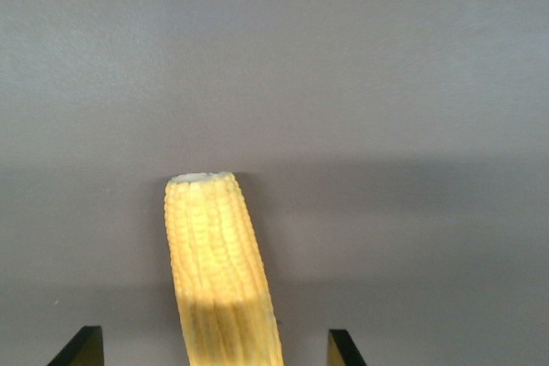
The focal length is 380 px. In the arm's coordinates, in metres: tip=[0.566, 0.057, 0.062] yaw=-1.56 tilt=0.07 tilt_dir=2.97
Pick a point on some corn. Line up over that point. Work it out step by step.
Corn: pixel (222, 307)
Going straight down, the gripper lands at: (221, 315)
Offset right in the picture ≈ 0.001 m
Offset up in the picture ≈ 0.004 m
Picture right, in the arm's axes = (cos(yaw), sin(yaw)) = (cos(-1.56), sin(-1.56)) = (0.011, -1.000)
Picture up, in the arm's axes = (-sin(yaw), cos(yaw)) = (1.000, 0.011)
Move = offset right * picture right + offset up * picture up = 0.001 * (0.011, -1.000) + 0.004 * (1.000, 0.011) = (0.004, -0.001) m
New position = tip + move = (0.566, 0.057) + (0.004, -0.001) = (0.570, 0.056) m
Distance to move = sqrt(0.004^2 + (-0.001)^2) = 0.004 m
Lined up to begin with (within 0.02 m)? 0.004 < 0.02, so yes
